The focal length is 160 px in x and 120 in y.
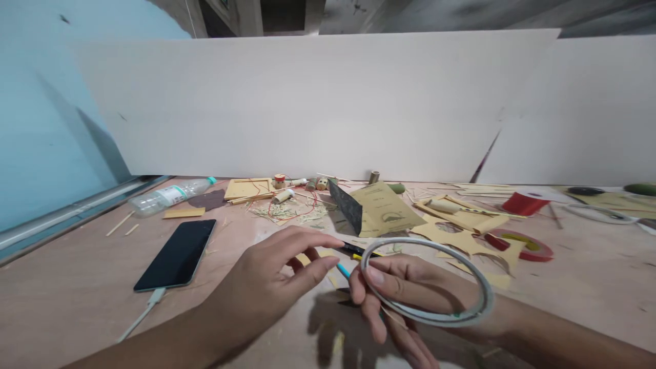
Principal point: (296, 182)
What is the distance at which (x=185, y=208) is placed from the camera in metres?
0.427

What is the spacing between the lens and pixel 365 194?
44.8 centimetres

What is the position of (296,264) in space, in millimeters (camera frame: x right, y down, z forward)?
(0, 129, 193)

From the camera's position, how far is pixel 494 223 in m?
0.354

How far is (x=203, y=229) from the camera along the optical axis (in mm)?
335

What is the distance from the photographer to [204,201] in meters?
0.462

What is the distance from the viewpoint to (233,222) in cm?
37.3

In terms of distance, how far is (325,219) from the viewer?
0.380 m

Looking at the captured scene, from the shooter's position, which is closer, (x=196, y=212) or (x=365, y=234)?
(x=365, y=234)

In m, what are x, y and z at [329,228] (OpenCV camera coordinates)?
(0.072, 0.131, 0.349)

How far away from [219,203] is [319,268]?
37.9cm

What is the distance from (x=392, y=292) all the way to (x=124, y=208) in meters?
0.627

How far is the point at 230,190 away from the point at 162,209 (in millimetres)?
173

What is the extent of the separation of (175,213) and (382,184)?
21.80 inches

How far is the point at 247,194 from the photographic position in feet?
1.550

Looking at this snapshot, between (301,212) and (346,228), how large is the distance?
11.5 cm

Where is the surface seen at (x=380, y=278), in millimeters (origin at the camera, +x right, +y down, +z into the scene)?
(77, 116, 149)

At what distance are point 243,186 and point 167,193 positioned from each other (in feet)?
0.627

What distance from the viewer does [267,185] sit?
51.5 cm
